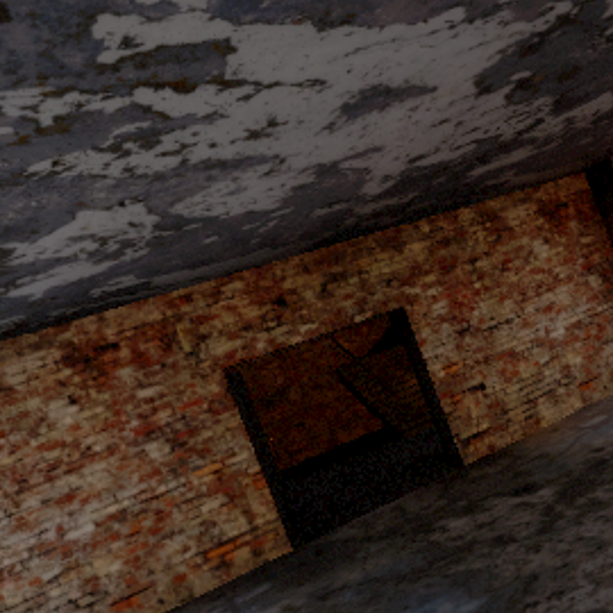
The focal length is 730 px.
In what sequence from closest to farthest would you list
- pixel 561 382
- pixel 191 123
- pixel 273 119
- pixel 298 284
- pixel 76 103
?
pixel 76 103 < pixel 191 123 < pixel 273 119 < pixel 298 284 < pixel 561 382

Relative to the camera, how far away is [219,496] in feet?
26.9

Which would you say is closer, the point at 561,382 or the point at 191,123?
the point at 191,123

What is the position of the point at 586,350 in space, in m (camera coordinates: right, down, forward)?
(4.04, 0.65, 9.85)

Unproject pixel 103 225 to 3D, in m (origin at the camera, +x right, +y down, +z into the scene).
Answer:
(-1.32, -0.52, 5.34)

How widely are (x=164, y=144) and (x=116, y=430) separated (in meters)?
4.58

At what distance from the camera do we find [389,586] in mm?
5499

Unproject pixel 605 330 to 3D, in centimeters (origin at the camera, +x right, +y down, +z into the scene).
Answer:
(438, 36, 1001)

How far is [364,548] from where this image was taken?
7.00m

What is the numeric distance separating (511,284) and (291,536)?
441 cm

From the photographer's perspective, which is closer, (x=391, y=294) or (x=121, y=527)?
(x=121, y=527)

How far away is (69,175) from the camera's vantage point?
4271 mm

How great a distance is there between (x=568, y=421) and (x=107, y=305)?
5.78 meters

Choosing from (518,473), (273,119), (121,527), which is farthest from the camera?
(121,527)

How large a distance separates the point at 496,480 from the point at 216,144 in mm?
4871

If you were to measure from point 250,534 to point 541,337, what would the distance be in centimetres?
466

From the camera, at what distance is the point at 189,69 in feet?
11.4

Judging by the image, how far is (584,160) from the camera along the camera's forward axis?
944 centimetres

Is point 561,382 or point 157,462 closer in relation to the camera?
point 157,462

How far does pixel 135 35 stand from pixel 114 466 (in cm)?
579

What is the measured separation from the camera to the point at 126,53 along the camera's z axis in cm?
318

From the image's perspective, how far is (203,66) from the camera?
138 inches

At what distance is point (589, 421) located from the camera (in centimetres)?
860
